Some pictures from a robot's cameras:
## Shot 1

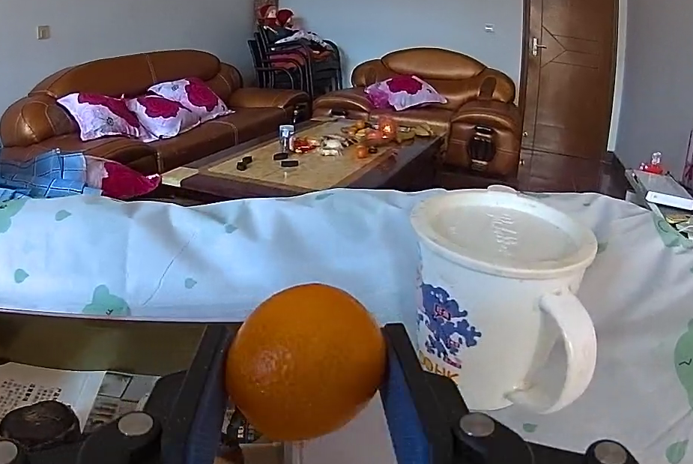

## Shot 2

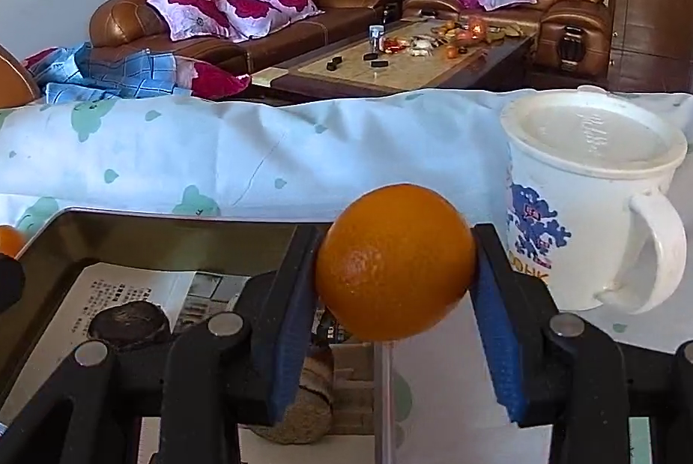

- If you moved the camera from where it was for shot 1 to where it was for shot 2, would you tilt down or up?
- Down.
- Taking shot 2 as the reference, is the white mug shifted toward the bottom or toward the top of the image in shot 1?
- Toward the bottom.
